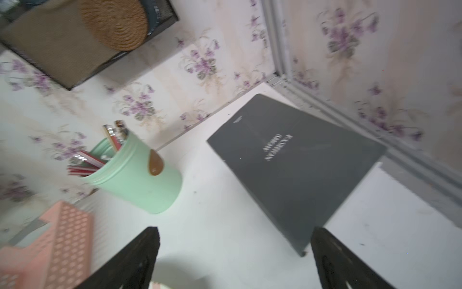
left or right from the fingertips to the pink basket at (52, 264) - Left.
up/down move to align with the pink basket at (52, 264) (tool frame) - 22.2cm down.
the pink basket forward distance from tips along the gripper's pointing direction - 10.4cm.
